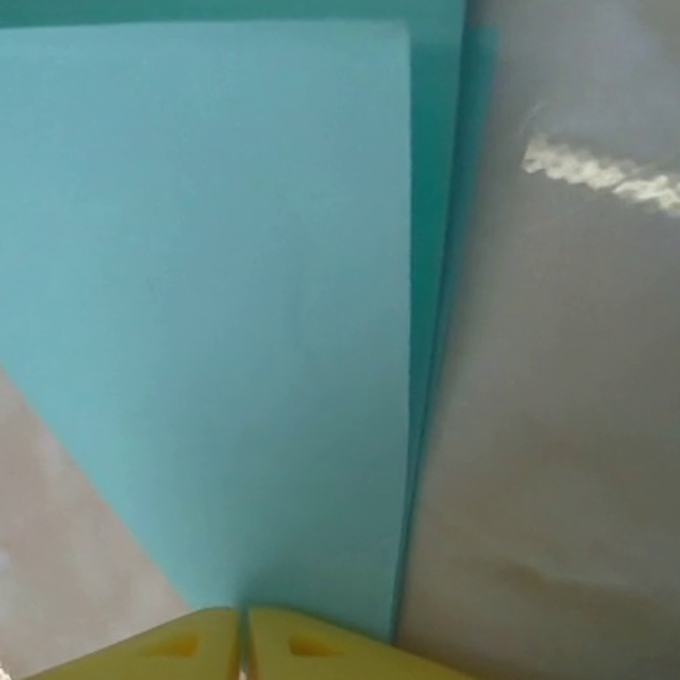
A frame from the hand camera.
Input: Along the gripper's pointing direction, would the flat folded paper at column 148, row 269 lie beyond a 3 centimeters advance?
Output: No.
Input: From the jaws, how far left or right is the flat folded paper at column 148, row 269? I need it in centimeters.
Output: Left 1.2 centimeters.
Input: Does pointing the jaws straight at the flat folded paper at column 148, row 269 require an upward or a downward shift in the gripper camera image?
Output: Up.
